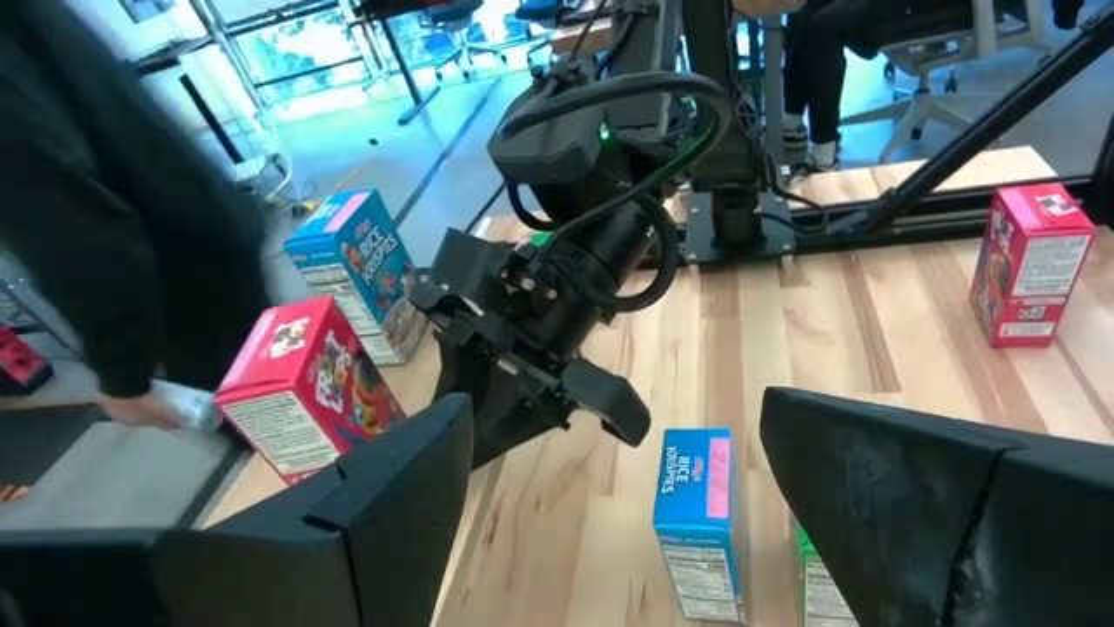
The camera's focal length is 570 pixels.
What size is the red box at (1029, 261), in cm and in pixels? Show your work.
True size ≈ 14.3 cm
Edges: (1004, 346), (1054, 183)
Apparent size = √((1054 − 1004)² + (346 − 183)²) = 170 px
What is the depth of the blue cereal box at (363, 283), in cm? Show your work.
True size ≈ 14.3 cm
Edges: (323, 202), (402, 361)
Apparent size = √((402 − 323)² + (361 − 202)²) = 178 px
Distance = focal length × true size / apparent size = 570 × 14.3 / 178 = 45.8 cm
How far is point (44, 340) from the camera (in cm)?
350.6
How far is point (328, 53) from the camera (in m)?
4.544
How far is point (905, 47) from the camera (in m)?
1.961
